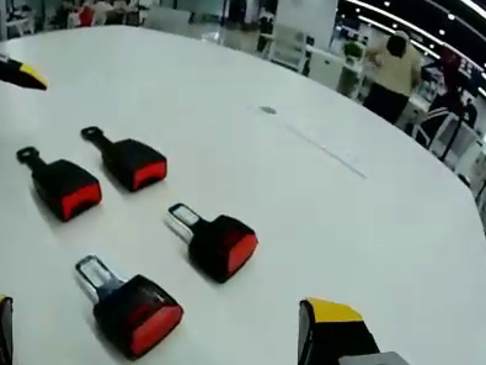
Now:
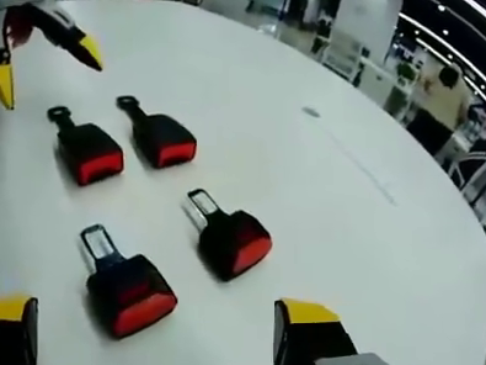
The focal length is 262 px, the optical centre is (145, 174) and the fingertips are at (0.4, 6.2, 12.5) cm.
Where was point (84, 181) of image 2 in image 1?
[66, 217]
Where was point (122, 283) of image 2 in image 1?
[127, 305]
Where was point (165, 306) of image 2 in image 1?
[173, 318]
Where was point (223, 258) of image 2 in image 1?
[215, 263]
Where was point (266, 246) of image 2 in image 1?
[253, 243]
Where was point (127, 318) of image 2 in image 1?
[140, 337]
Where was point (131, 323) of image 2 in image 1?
[144, 341]
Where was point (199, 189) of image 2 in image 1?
[179, 203]
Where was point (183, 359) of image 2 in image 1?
[201, 363]
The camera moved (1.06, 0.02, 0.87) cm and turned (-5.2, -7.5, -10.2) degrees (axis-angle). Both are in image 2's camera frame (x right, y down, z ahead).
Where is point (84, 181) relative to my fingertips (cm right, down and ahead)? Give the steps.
In image 1: (66, 217)
Lens distortion: too large to triangulate
Estimated depth ≈ 24.8 cm
Right of the camera = (x - centre x) · depth / focal length = (84 - 145) · 24.8 / 262 = -5.8 cm
Down from the camera = (y - centre y) · depth / focal length = (181 - 174) · 24.8 / 262 = 0.7 cm
Offset = (right, down, depth) - fingertips = (-5.8, 0.7, 24.8) - (0.4, 6.2, 12.5) = (-6.2, -5.5, 12.3) cm
Between the fingers? no
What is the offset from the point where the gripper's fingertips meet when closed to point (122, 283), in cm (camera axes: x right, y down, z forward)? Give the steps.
In image 1: (127, 305)
Lens distortion: too large to triangulate
Estimated depth ≈ 15.8 cm
Right of the camera ≈ -1.5 cm
Down from the camera ≈ 7.0 cm
Offset = (right, down, depth) - fingertips = (-1.5, 7.0, 15.8) - (0.4, 6.2, 12.5) = (-1.9, 0.8, 3.3) cm
Between the fingers? no
